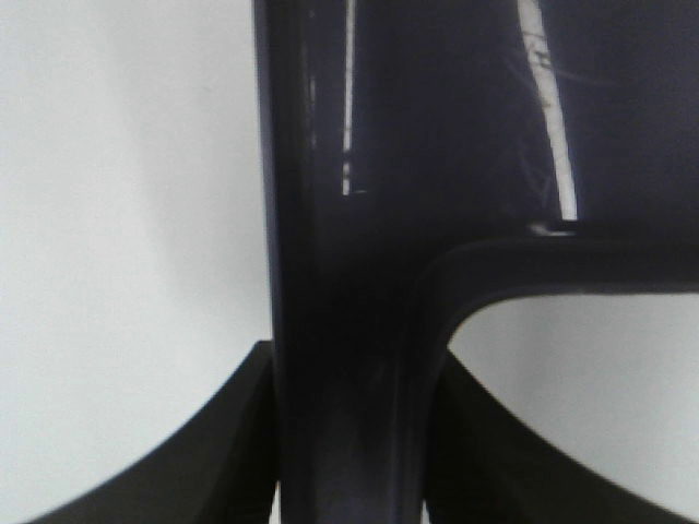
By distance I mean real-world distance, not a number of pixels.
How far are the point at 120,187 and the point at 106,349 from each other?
59 mm

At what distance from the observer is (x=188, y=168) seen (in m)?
0.165

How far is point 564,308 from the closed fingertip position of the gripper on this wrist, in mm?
76

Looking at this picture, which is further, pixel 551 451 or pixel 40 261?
pixel 40 261

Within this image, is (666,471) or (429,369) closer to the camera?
(429,369)

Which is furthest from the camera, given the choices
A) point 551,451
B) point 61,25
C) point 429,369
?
point 61,25

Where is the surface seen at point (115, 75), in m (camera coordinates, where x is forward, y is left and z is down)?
(0.160, 0.069, -0.048)

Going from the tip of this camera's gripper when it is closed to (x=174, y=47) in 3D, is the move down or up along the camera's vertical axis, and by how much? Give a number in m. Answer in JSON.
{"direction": "up", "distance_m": 0.086}

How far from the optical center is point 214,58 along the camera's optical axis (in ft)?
0.507

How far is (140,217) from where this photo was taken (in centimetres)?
17.2

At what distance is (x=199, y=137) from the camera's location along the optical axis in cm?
16.2

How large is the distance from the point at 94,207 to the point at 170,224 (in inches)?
1.01

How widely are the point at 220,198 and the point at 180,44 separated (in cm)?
4.5

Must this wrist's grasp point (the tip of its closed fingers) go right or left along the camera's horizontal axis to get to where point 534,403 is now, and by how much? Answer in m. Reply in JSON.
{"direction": "right", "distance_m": 0.059}

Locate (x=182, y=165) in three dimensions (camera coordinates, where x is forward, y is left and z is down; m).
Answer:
(0.165, 0.050, -0.022)

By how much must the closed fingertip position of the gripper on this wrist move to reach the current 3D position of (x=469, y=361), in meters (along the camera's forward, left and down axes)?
(0.049, -0.038, 0.007)

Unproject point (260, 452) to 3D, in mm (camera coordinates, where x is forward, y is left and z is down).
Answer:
(95, 15, 37)

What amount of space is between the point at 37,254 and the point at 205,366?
0.067m

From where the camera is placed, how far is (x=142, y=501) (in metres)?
0.063

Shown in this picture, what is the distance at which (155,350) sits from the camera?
18.6cm

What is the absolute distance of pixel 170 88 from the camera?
15.9cm

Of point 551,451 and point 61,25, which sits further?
point 61,25

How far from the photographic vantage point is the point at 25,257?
0.183 m

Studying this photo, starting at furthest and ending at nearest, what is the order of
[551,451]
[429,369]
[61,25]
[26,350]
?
[26,350] → [61,25] → [429,369] → [551,451]

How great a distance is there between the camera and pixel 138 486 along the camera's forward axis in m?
0.067

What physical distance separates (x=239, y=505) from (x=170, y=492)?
15 mm

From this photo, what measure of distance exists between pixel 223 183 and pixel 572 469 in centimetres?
12.5
